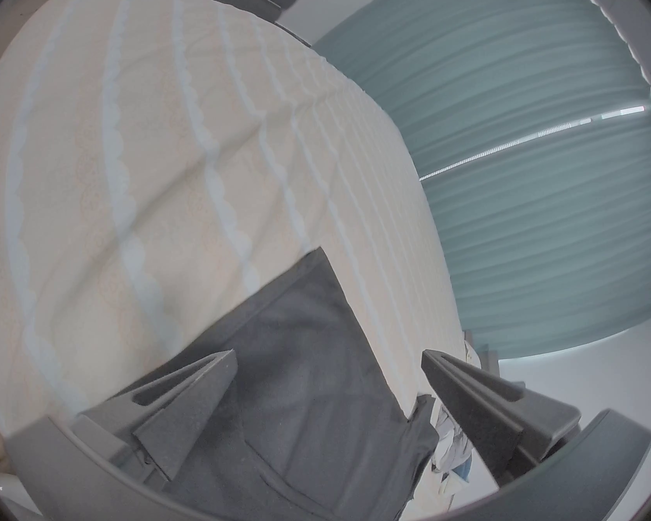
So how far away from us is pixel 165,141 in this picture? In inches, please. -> 4.7 inches.
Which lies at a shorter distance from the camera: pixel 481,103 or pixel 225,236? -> Pixel 225,236.
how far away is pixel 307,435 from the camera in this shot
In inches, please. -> 5.6 inches.
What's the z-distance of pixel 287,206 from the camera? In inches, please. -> 8.3 inches.
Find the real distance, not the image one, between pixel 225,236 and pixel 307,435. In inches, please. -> 7.3 inches.
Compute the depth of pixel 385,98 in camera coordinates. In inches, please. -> 49.6 inches.
